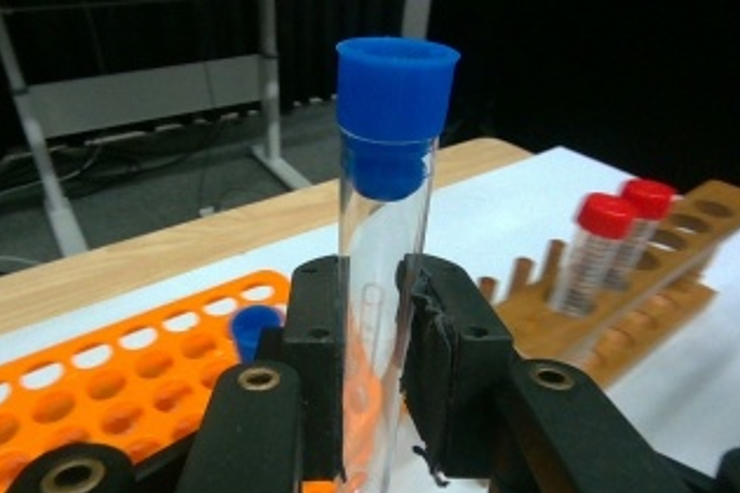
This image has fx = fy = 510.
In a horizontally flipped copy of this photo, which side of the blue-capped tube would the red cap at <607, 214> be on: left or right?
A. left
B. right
A

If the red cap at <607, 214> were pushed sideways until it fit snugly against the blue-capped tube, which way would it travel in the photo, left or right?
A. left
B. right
A

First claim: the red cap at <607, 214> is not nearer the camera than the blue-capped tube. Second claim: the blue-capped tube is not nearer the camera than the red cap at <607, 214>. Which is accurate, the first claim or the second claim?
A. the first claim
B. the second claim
A

